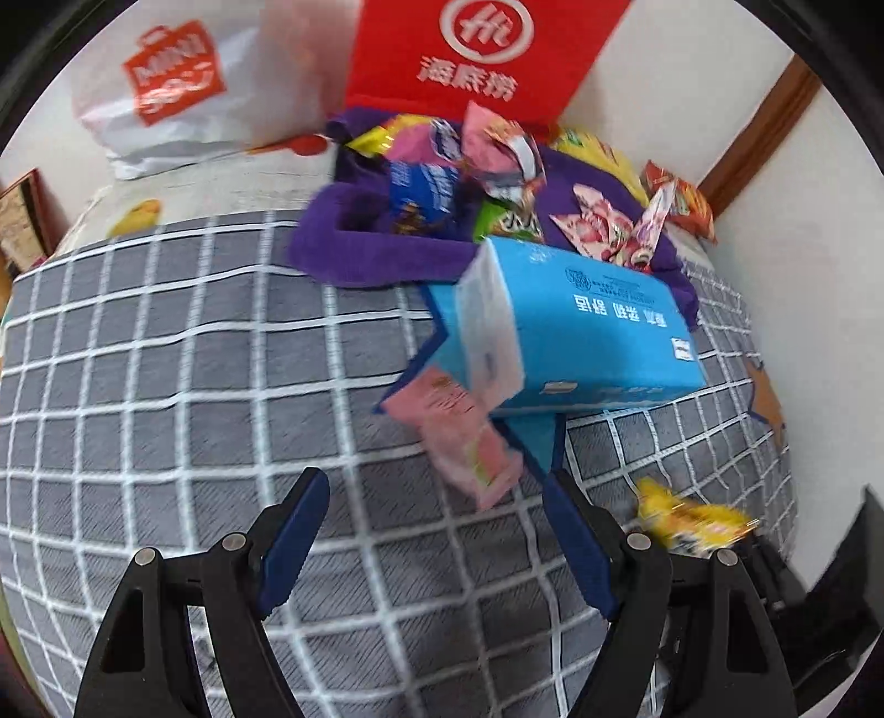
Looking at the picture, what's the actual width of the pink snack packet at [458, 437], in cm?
3.3cm
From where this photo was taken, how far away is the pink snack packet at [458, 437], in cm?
14.4cm
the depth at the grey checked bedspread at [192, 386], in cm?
14.3cm
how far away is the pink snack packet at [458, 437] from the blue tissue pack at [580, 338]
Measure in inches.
2.9in
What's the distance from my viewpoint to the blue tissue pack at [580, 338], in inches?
5.8in
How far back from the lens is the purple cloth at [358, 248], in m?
0.165m
